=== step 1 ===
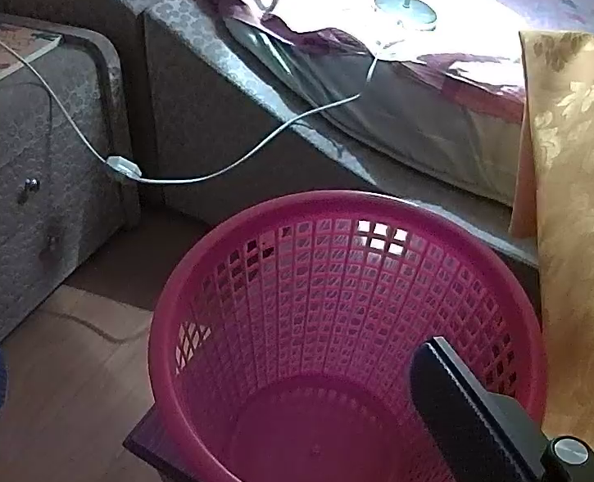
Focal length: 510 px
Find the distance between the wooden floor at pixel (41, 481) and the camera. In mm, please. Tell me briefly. I'd estimate 651 millimeters.
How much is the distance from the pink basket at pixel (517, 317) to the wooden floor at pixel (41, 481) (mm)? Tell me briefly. Best guess: 720 millimeters.
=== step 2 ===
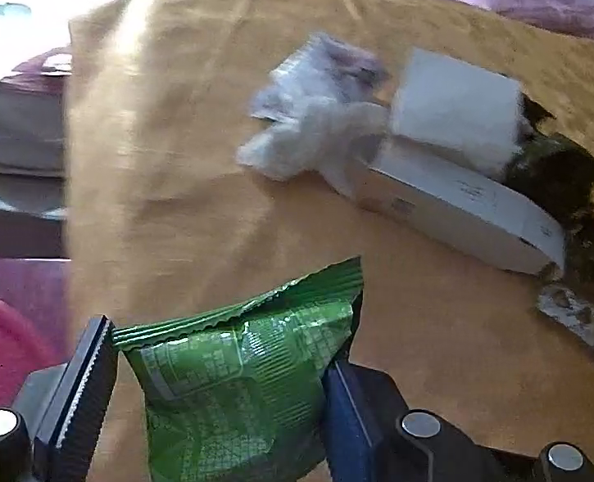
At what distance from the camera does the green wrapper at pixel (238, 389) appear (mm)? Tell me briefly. Roughly 102 millimeters from the viewpoint.
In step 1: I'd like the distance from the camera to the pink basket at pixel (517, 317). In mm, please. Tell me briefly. Roughly 267 millimeters.
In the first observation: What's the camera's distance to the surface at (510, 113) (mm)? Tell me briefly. About 673 millimeters from the camera.
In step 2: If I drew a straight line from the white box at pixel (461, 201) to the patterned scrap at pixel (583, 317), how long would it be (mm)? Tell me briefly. It comes to 87 millimeters.
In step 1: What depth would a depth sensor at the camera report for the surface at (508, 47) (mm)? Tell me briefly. Approximately 738 millimeters.
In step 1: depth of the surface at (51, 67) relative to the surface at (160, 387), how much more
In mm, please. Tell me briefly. My estimate is 462 millimeters.
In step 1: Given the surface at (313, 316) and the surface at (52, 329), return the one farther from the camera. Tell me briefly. The surface at (52, 329) is further away.
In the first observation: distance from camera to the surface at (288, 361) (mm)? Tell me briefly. Maybe 396 millimeters.
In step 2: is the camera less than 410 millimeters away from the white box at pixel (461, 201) Yep
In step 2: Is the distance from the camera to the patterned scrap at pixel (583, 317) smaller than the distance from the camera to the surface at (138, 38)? Yep
